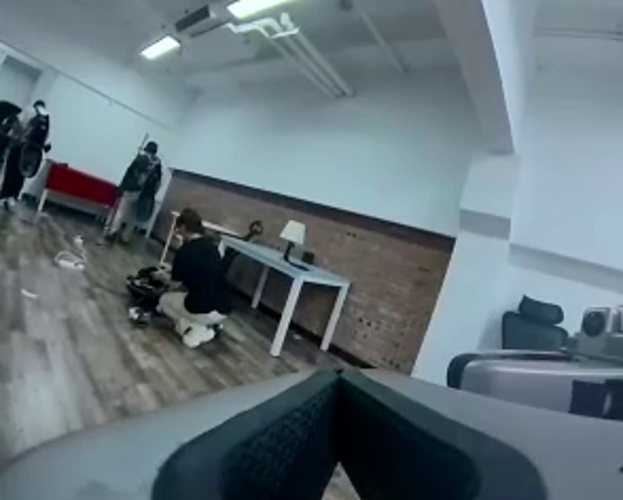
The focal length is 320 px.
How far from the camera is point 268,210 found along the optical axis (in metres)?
4.042

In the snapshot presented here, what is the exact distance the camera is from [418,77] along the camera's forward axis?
301.3cm

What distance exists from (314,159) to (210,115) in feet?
9.032

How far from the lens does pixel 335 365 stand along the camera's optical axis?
286.5 cm

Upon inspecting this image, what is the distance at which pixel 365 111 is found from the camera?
333.6cm

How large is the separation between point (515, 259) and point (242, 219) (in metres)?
3.306

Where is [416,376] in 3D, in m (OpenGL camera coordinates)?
(0.823, -1.023, -2.424)

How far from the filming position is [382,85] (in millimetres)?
3259

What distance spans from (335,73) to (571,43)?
2324mm

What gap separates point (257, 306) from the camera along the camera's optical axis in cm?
388.1

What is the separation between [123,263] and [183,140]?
311.1 cm

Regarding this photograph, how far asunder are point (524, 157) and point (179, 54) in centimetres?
485.0

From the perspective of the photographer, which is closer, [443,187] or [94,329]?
[94,329]

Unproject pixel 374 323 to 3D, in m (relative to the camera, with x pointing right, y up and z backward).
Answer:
(0.581, -0.695, -2.962)

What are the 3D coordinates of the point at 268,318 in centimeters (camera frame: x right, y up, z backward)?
(-49.2, -78.3, -361.1)

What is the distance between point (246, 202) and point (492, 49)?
3.590m

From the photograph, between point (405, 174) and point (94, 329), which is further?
point (405, 174)

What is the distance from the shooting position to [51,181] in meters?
4.084

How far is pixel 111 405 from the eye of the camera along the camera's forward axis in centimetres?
129.1

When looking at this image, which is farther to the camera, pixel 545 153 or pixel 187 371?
pixel 545 153

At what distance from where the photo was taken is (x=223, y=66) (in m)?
4.449
